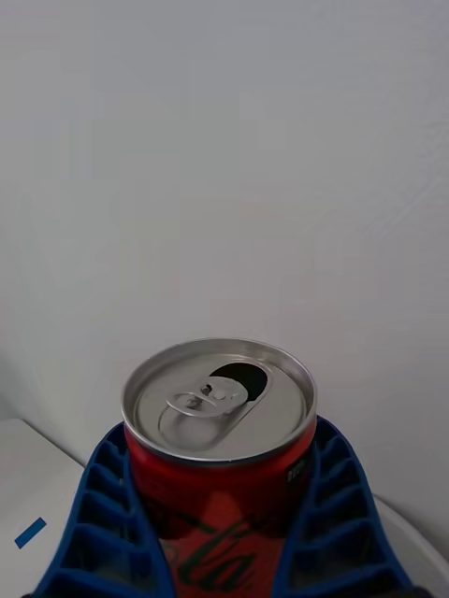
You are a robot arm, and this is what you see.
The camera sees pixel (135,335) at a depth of 0.301 m.
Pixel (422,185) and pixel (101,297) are 0.249 m apart.
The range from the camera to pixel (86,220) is 0.271 m.
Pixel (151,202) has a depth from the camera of 0.222 m.
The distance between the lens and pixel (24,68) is 0.237 m.
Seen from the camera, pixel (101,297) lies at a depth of 0.308 m.
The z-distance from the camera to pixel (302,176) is 0.160 m.
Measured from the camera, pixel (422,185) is 0.134 m away.
